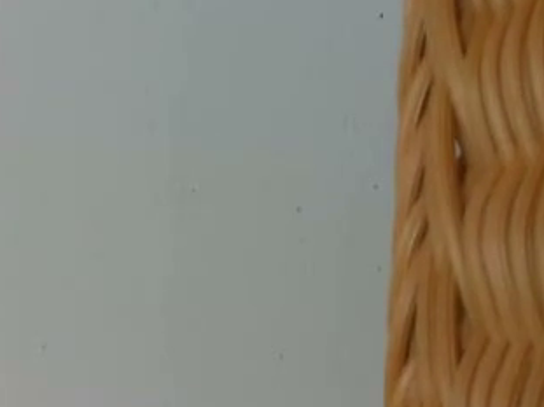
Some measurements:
- Work out how far the point at (345, 343) is from the camera's viewpoint.
A) 17.7 centimetres
B) 29.6 centimetres
- B
- Which sits further from the lens, the point at (382, 247) or the point at (6, 42)?
A) the point at (382, 247)
B) the point at (6, 42)
- A
- Please tell me the depth of the point at (221, 126) as seen from the camera.
A) 18.0 centimetres
B) 46.5 centimetres
C) 28.9 centimetres
- C
- What's the distance between the point at (382, 247) and the point at (6, 42)?
A) 43.4 centimetres
B) 6.1 centimetres
C) 11.8 centimetres
D) 22.6 centimetres
- C
- From the camera, how far is the point at (223, 172)?
A) 14.6 centimetres
B) 28.7 centimetres
- B
- distance camera the point at (331, 82)
A) 17.1 centimetres
B) 9.6 centimetres
C) 30.8 centimetres
- C
- Estimate depth: the point at (305, 219).
A) 51.3 centimetres
B) 29.6 centimetres
- B
- how far between the point at (305, 219) and the point at (221, 126)
A) 3.5 centimetres
B) 7.2 centimetres
C) 5.0 centimetres
- A
